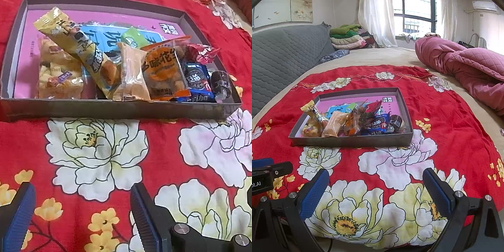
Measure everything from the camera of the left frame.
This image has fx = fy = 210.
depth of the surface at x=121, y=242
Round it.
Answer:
16 cm.
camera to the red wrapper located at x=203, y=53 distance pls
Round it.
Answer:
23 cm.
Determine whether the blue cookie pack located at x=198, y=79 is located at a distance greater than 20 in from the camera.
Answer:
No.
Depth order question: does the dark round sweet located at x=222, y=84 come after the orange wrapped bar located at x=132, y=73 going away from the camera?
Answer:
Yes.
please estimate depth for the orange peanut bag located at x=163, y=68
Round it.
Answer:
23 cm.
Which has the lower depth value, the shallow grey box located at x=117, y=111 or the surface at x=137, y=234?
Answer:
The surface at x=137, y=234.
